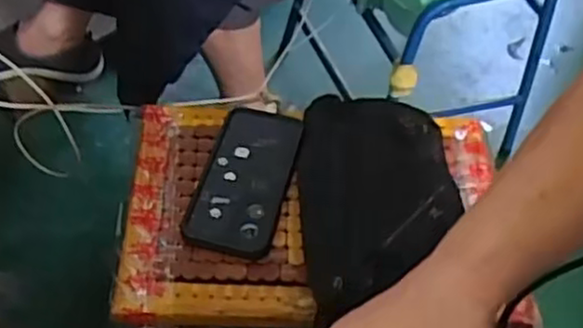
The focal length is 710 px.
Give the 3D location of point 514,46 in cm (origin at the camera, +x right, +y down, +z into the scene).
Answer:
(52.0, -27.3, 170.7)

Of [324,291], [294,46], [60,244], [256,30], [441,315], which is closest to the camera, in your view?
[441,315]

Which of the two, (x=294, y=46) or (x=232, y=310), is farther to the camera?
(x=294, y=46)

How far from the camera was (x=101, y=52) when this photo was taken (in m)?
1.314

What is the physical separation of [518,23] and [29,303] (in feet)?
4.226

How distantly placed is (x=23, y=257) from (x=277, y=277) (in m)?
0.700

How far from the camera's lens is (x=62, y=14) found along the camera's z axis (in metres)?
1.164

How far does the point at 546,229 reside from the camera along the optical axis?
1.187ft

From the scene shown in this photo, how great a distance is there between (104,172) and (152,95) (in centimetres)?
18.8

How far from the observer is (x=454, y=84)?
1640 millimetres

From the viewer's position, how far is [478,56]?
66.32 inches

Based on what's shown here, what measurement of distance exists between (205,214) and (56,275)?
0.634 metres

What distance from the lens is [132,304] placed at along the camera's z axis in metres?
0.580

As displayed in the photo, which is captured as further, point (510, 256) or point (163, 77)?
point (163, 77)

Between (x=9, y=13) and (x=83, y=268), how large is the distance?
548 millimetres

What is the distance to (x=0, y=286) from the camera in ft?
3.594

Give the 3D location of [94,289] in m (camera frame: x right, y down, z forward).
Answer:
(-0.333, 0.212, 1.176)

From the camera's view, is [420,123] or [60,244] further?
[60,244]

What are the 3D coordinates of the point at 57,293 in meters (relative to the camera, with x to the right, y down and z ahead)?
(-0.385, 0.212, 1.139)

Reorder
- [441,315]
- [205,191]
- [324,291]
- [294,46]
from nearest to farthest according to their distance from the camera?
1. [441,315]
2. [324,291]
3. [205,191]
4. [294,46]

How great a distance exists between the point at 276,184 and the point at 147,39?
1.610 ft

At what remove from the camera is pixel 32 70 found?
4.133 ft

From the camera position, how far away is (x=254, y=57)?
1122 millimetres
